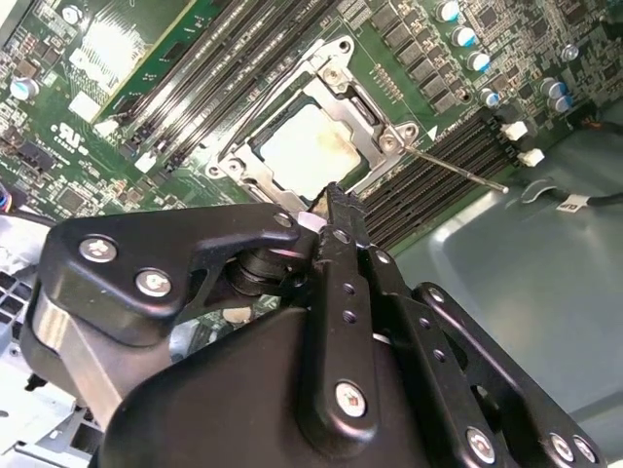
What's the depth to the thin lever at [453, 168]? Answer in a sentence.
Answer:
In camera coordinates, the thin lever at [453, 168] has a depth of 21.5 cm.
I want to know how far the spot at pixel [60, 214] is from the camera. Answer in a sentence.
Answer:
From the lens, the spot at pixel [60, 214] is about 22.6 cm away.
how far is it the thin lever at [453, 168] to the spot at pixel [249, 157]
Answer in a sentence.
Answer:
As the crow flies, the thin lever at [453, 168] to the spot at pixel [249, 157] is 11.2 cm.
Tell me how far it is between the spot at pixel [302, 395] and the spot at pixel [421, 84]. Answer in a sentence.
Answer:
The Euclidean distance from the spot at pixel [302, 395] to the spot at pixel [421, 84] measures 17.4 cm.
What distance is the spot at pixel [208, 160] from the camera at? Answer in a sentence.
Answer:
Measured from the camera, the spot at pixel [208, 160] is 21.1 cm away.
